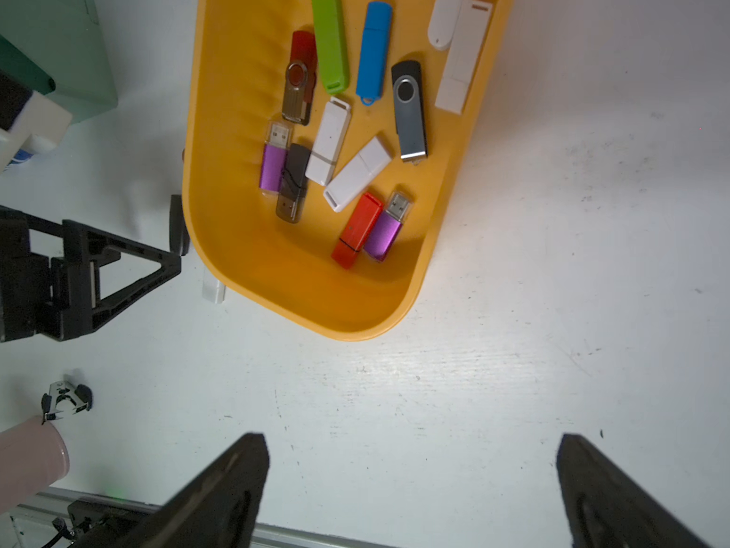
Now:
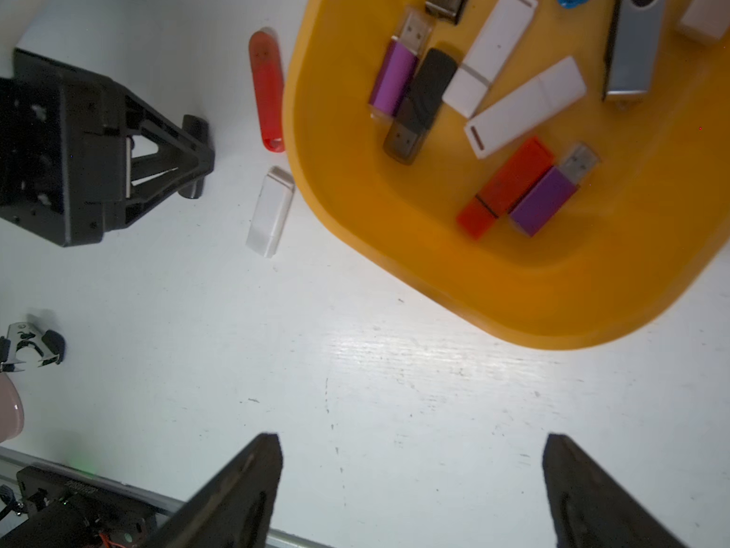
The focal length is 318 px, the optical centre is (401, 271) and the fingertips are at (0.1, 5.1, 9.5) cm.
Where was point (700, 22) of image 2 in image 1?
[445, 105]
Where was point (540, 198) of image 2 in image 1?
[380, 233]
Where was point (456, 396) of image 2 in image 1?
[365, 389]
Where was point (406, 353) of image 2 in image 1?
[325, 361]
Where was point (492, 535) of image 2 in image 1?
[414, 500]
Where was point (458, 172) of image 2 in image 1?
[327, 223]
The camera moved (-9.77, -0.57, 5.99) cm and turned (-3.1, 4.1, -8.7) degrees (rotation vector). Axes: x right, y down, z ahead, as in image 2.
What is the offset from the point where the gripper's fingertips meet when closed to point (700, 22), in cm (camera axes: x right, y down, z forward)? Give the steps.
Match in image 1: (445, 105)
Lens distortion: small
With the camera's turn undone = (445, 105) rotated by (3.1, -4.1, 8.7) degrees = (449, 91)
Parallax in x = 449 - 700 = -251 px
Pixels from centre = 449 - 401 = 48 px
Depth = (focal length * move right - pixels from centre * move ahead) / parallax = (318 * (-9.77) - 48 * 5.99) / (-251) = (-3106.86 - 287.52) / (-251) = -3394.38 / (-251) = 13.5 cm
Right of the camera: about 12.8 cm
Down from the camera: about -9.9 cm
Offset = (right, down, depth) - fingertips = (12.8, -9.9, 13.5) - (0.1, 5.1, 9.5) = (12.7, -15.0, 4.0) cm
Between the fingers? no
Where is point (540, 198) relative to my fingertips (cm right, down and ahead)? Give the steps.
Match in image 1: (380, 233)
Lens distortion: small
With the camera's turn undone = (380, 233) rotated by (3.1, -4.1, 8.7) degrees = (364, 211)
Parallax in x = 364 - 540 = -176 px
Pixels from centre = 364 - 401 = -37 px
Depth = (focal length * move right - pixels from centre * move ahead) / parallax = (318 * (-9.77) - (-37) * 5.99) / (-176) = (-3106.86 - (-221.63)) / (-176) = -2885.23 / (-176) = 16.4 cm
Right of the camera: about 7.2 cm
Down from the camera: about -3.5 cm
Offset = (right, down, depth) - fingertips = (7.2, -3.5, 16.4) - (0.1, 5.1, 9.5) = (7.1, -8.6, 6.9) cm
Between the fingers? no
